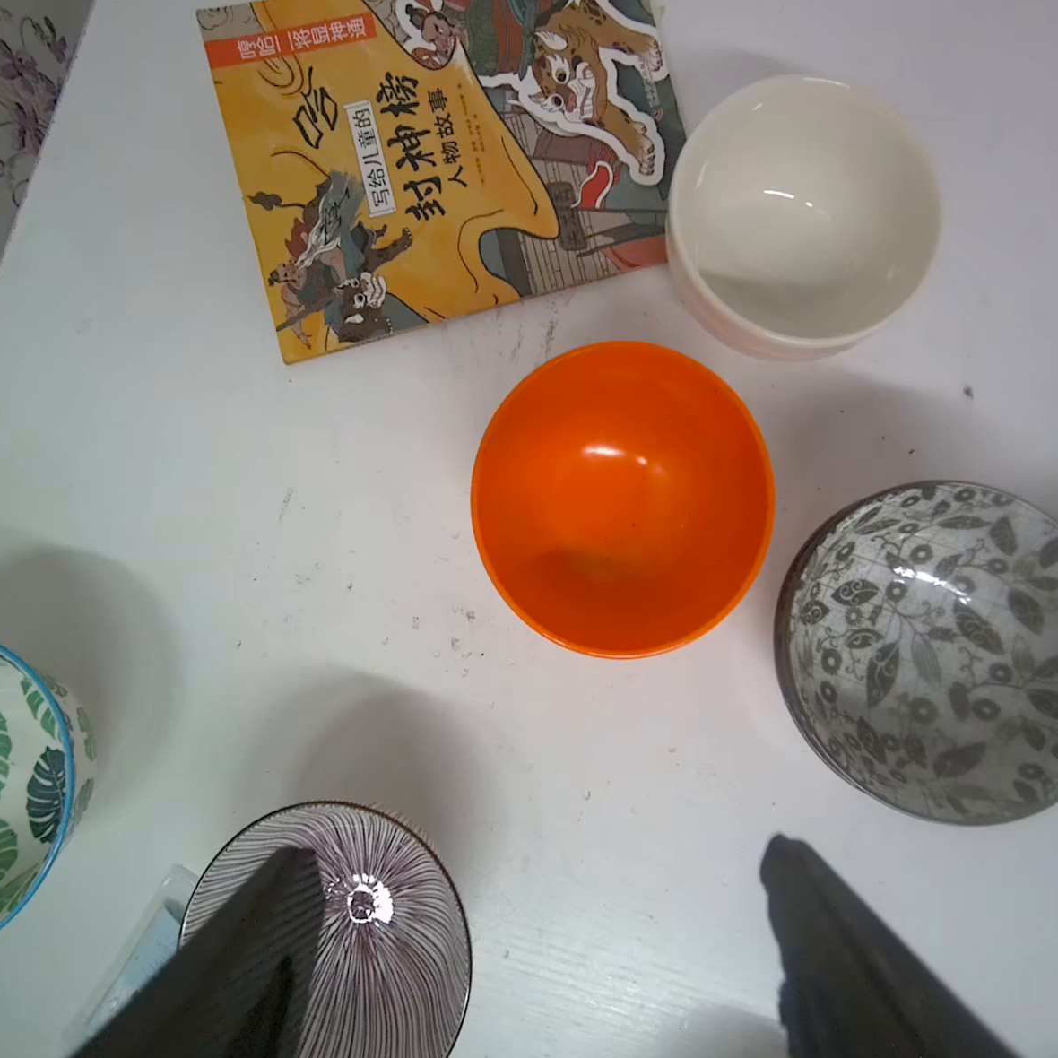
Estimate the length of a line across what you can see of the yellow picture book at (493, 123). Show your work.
Real size ≈ 22.9 cm
Edges: (241, 188), (669, 79)
Apparent size = √((669 − 241)² + (188 − 79)²) = 442 px
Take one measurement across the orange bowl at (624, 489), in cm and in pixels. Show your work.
Real size ≈ 11.3 cm
Edges: (472, 500), (774, 500)
Apparent size = 774 − 472 = 302 px
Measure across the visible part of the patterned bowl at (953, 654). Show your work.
Real size ≈ 11.7 cm
Edges: (873, 795), (1032, 506)
Apparent size = √((1032 − 873)² + (795 − 506)²) = 330 px
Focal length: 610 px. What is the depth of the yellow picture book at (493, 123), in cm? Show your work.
Depth = focal length × real size / apparent size = 610 × 22.9 / 442 = 31.6 cm
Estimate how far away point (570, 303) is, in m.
0.32
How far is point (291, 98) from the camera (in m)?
0.31
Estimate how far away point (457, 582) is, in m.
0.30
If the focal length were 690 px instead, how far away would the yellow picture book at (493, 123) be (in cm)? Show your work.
Depth = focal length × real size / apparent size = 690 × 22.9 / 442 = 35.7 cm
